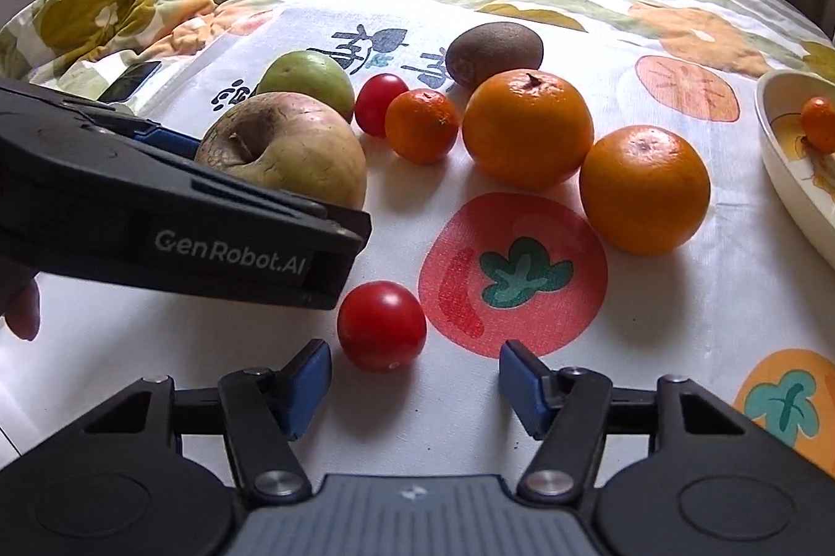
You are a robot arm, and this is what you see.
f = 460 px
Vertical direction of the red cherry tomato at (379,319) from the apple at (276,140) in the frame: down
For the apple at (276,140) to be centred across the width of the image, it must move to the right.
